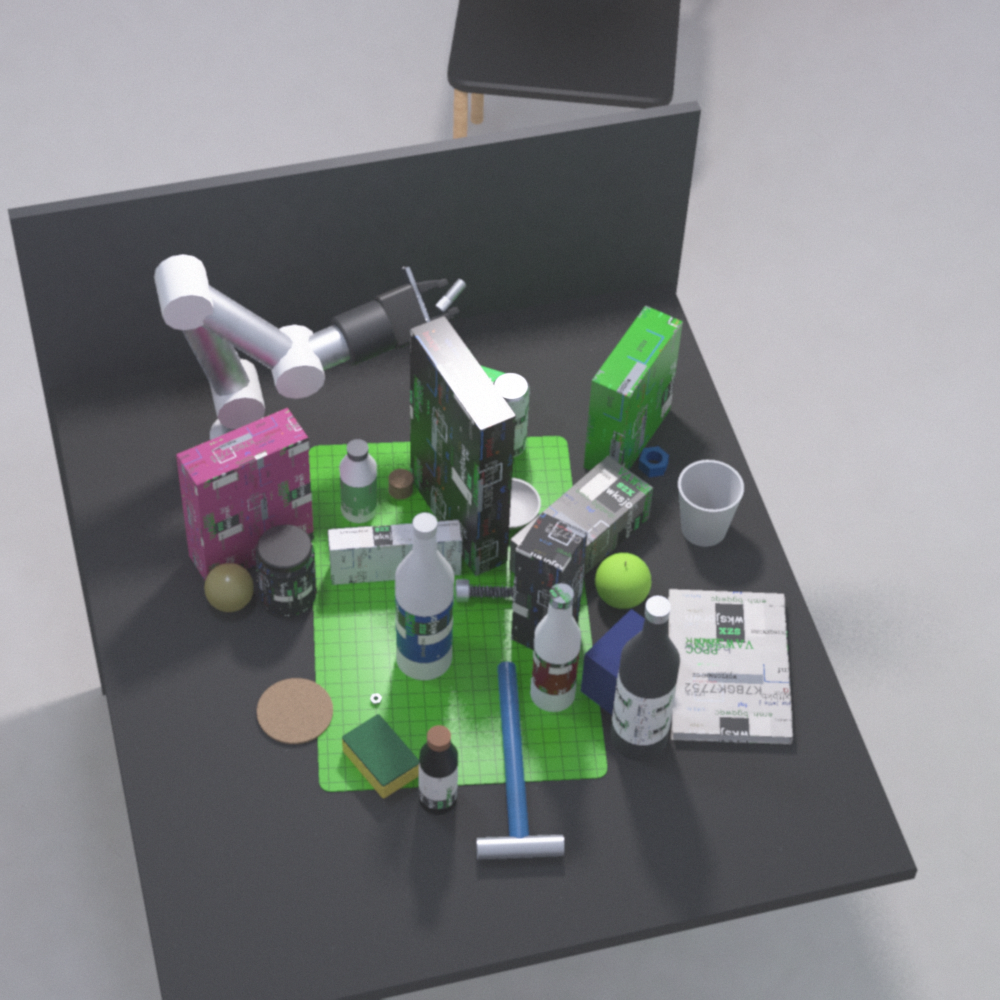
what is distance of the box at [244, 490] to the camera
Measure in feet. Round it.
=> Roughly 10 feet.
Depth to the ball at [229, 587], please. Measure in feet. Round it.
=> The camera is 10 feet from the ball at [229, 587].
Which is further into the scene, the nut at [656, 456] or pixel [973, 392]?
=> Looks like pixel [973, 392].
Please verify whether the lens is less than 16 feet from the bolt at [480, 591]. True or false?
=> True.
